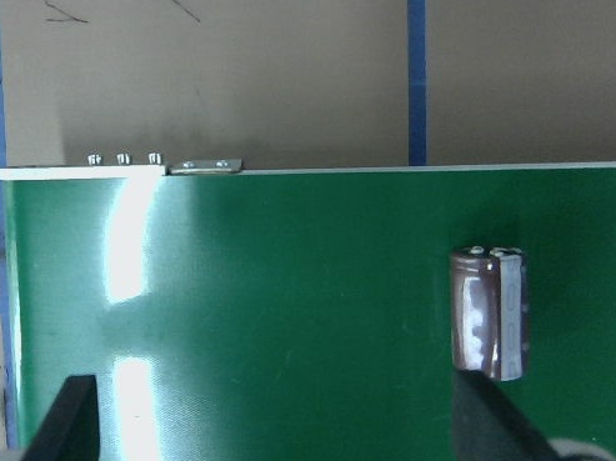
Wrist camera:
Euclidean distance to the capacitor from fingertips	14 cm
